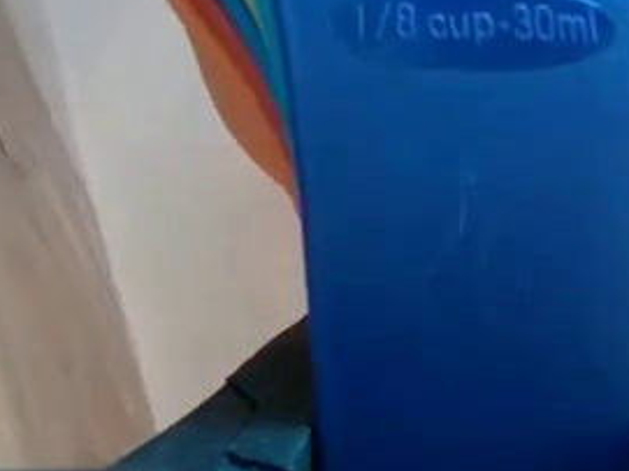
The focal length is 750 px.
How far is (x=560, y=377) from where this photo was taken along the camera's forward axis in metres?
0.069

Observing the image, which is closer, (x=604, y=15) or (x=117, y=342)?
(x=604, y=15)

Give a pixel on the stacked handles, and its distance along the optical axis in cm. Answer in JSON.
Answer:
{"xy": [486, 209], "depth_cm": 6.9}

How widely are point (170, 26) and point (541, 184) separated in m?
0.188

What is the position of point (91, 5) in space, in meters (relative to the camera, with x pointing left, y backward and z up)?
(0.067, -0.234, 0.070)

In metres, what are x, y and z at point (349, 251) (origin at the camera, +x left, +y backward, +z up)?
(-0.003, -0.070, -0.001)

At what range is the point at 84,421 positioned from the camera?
0.216 m

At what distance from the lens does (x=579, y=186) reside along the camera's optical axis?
0.069m

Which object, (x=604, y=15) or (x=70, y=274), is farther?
(x=70, y=274)

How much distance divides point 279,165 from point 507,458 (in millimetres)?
38

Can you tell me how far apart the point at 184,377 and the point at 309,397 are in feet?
0.504

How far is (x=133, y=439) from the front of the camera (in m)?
0.216

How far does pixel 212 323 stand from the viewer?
0.729 feet

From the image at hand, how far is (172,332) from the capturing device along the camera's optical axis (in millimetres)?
221

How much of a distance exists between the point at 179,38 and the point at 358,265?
182 mm

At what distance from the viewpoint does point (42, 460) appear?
0.700 ft

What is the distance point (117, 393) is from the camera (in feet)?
0.713
